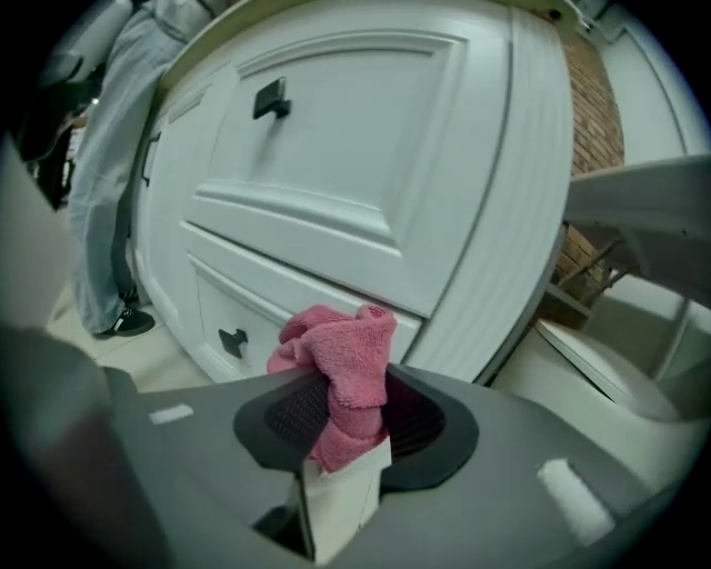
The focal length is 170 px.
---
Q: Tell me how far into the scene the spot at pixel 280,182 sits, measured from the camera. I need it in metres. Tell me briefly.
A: Close to 0.104 metres.
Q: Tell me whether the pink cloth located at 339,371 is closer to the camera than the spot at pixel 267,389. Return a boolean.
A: False
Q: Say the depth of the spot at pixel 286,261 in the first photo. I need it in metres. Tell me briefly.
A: 0.113 metres from the camera.
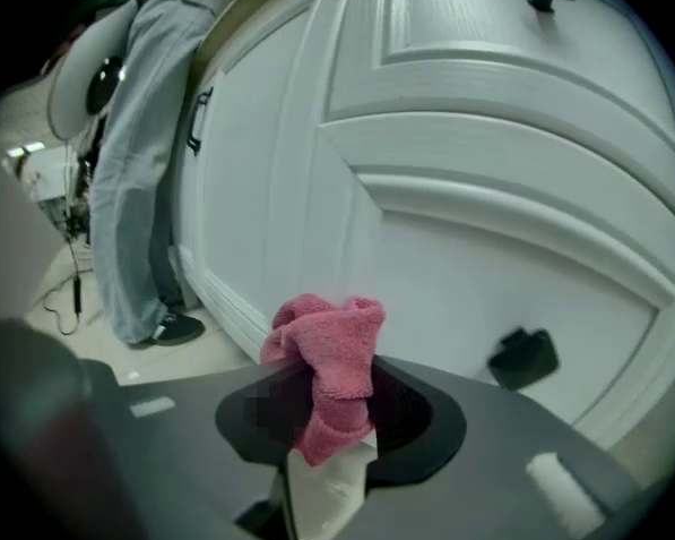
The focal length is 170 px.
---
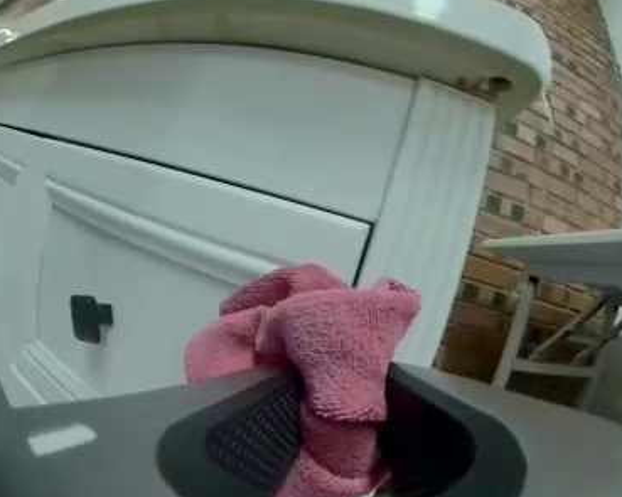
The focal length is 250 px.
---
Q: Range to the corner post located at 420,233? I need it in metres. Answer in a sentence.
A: The camera is 0.119 metres from the corner post located at 420,233.
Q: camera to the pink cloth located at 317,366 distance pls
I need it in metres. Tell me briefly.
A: Estimated at 0.085 metres.
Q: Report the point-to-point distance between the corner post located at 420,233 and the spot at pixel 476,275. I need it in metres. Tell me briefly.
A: Best guess: 0.576 metres.
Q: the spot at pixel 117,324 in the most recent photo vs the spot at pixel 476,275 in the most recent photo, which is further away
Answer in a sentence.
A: The spot at pixel 476,275 in the most recent photo sits farther back.
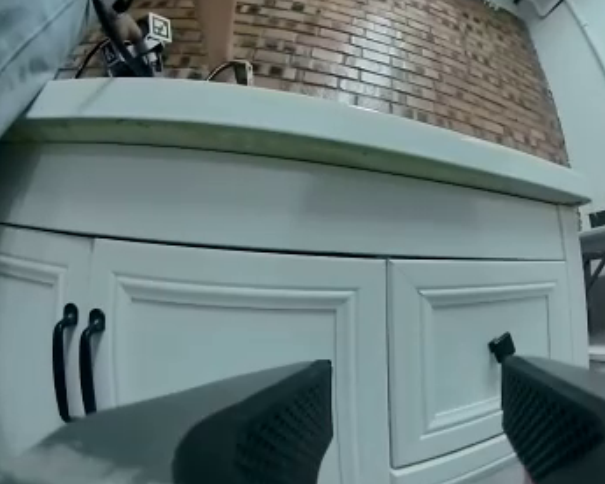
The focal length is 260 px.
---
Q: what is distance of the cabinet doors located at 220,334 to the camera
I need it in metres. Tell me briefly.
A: 0.249 metres, roughly.
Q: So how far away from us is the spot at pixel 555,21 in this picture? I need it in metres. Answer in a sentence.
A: It's 0.771 metres away.
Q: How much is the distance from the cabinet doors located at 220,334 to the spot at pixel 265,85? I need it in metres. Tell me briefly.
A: About 0.822 metres.
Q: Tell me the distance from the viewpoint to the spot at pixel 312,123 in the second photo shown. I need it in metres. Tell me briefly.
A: Looks like 0.090 metres.
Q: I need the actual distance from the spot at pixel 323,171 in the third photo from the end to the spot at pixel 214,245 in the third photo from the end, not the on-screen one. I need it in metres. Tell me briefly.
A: Straight line: 0.220 metres.
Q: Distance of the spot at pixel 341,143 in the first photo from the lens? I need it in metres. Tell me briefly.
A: Somewhere near 0.085 metres.
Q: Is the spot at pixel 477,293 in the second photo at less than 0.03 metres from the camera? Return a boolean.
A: False
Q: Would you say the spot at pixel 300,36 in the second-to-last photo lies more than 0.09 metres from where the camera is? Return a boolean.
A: True
